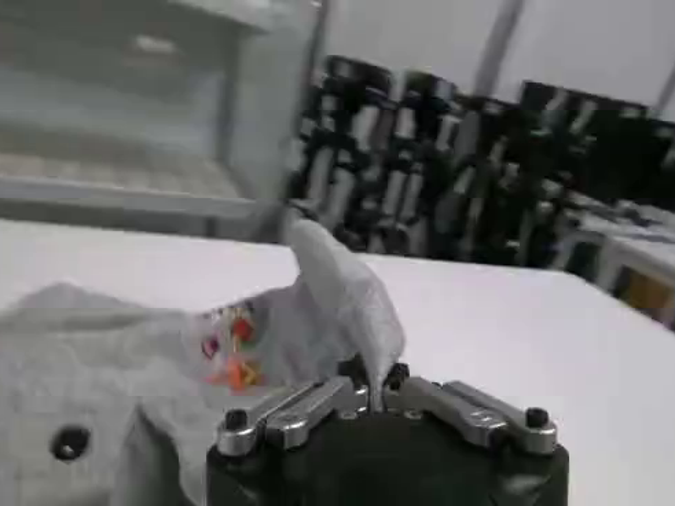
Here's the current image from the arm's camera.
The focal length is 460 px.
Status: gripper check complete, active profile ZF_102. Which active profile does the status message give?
The active profile is ZF_102.
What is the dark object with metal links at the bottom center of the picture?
It is a robot gripper with a black body and silver finger links.
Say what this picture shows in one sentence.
A gripper holds up part of a pale, printed piece of cloth over a white table, with blurry equipment in the background.
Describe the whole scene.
A gripper is pinching a raised fold of light grey fabric that lies on a white table. The fabric has a colorful print in red and orange. Behind the table are blurry black and silver pieces of equipment and a pale shelf or cabinet.
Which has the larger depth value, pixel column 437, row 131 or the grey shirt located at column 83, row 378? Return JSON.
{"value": "pixel column 437, row 131"}
